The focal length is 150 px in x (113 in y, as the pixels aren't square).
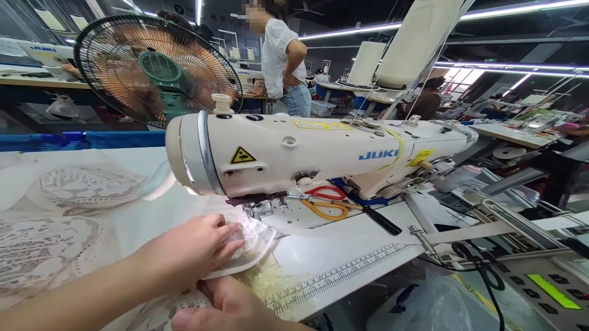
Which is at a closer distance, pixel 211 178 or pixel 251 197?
pixel 211 178

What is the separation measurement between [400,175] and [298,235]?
0.244 metres

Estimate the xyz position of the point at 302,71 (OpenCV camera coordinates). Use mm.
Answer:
(7, -847, 992)

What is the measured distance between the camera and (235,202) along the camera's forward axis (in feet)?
0.595

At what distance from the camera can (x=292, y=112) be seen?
113.8 centimetres

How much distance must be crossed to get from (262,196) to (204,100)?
27.64 inches

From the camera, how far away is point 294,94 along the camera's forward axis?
1.053m

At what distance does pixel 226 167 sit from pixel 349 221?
0.977ft

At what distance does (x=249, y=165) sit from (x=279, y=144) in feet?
0.120

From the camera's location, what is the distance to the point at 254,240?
244 millimetres

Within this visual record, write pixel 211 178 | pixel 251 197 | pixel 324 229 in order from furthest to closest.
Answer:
pixel 324 229, pixel 251 197, pixel 211 178

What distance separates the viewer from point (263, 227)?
25.7 centimetres

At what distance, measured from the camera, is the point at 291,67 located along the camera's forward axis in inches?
33.66

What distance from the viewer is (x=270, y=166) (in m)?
0.140

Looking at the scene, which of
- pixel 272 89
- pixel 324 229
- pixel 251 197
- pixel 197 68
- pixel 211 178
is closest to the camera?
pixel 211 178

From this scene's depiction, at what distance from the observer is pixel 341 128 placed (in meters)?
0.193

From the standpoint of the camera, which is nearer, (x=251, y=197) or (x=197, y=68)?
(x=251, y=197)

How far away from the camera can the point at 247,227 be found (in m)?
0.262

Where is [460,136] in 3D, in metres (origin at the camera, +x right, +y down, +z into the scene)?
(0.298, -0.073, 0.274)

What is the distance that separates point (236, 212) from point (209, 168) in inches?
8.35

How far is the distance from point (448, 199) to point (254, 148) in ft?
1.989

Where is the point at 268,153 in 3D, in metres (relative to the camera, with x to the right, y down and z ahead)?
(-0.031, -0.014, 0.135)
